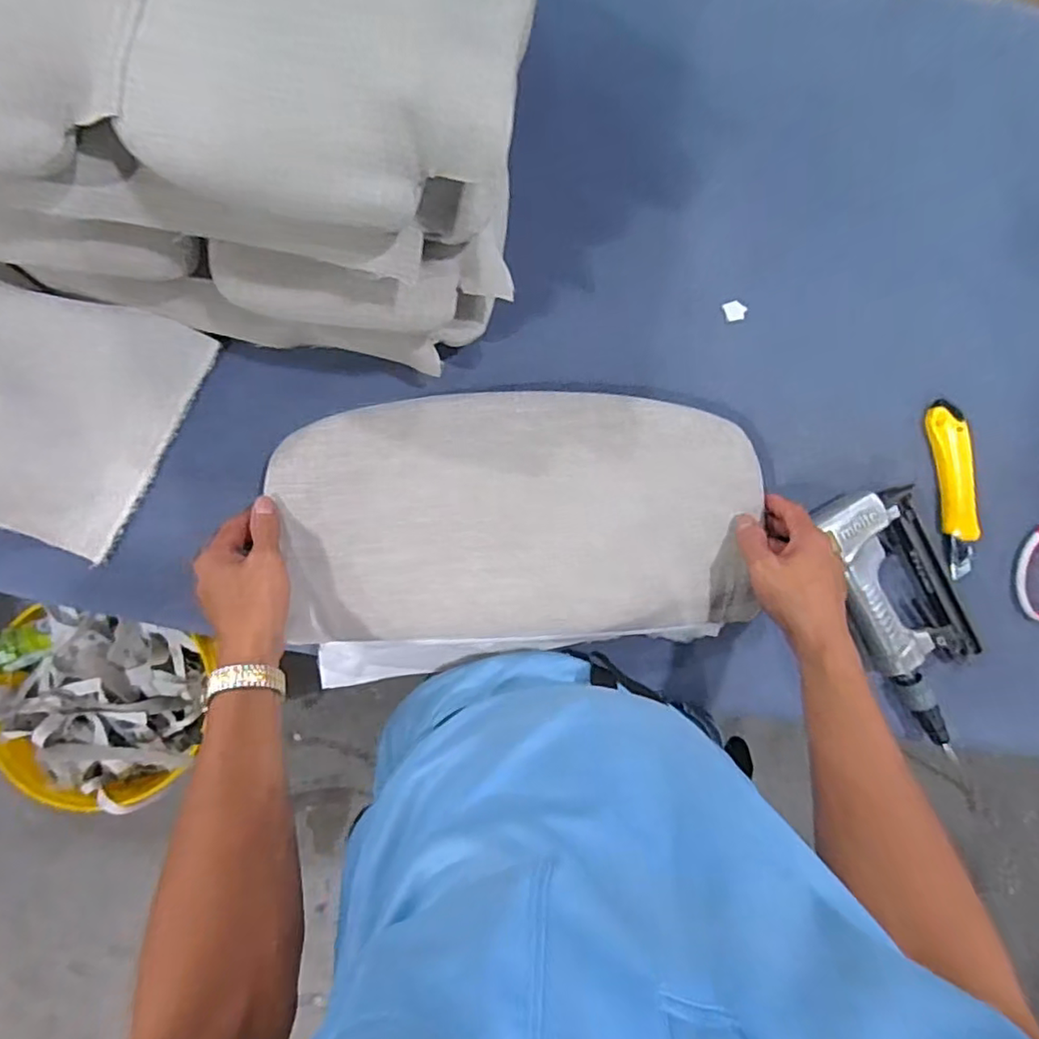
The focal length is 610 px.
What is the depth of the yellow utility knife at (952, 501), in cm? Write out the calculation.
Opposite edges: (939, 399), (968, 575)
True size across the line of sight ~ 17.5 cm
Size in the image = sqrt((968 - 939)**2 + (575 - 399)**2) = 178 px
Depth = focal length * true size / size in the image = 610 * 17.5 / 178 = 60.0 cm
